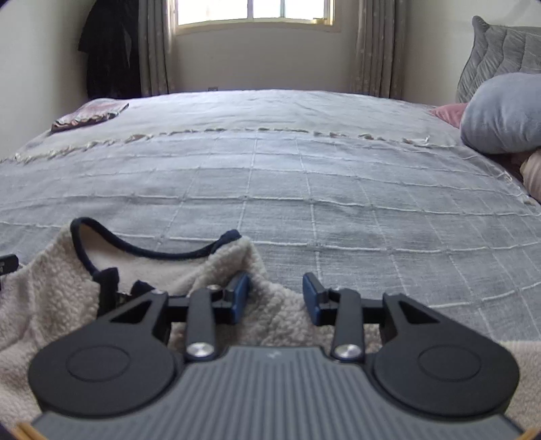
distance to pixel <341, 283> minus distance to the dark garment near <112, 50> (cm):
-107
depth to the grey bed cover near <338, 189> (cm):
30
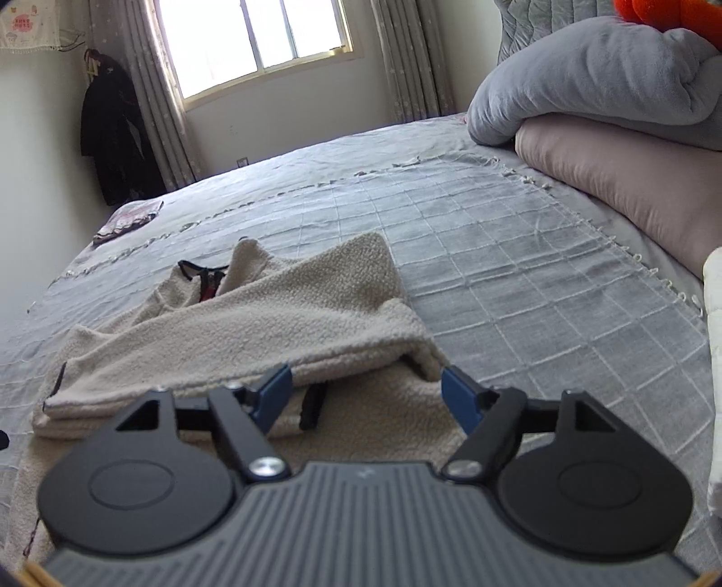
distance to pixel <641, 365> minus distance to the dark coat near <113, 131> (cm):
-133
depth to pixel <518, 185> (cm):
57
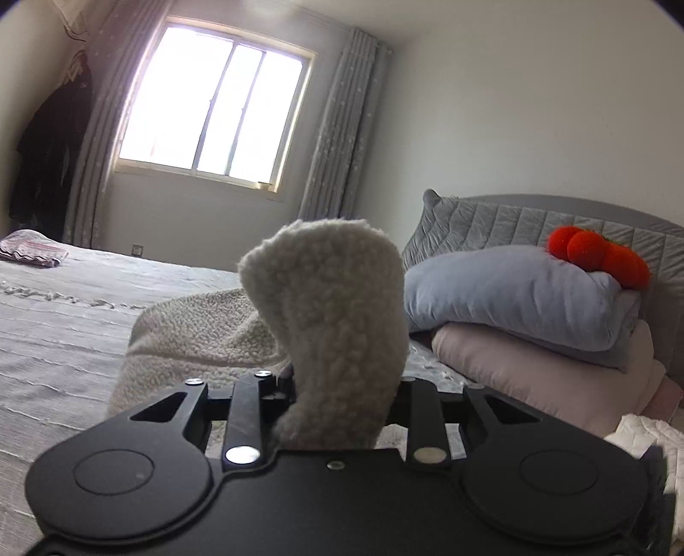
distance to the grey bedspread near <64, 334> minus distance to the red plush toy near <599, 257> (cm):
-19
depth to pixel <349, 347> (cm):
9
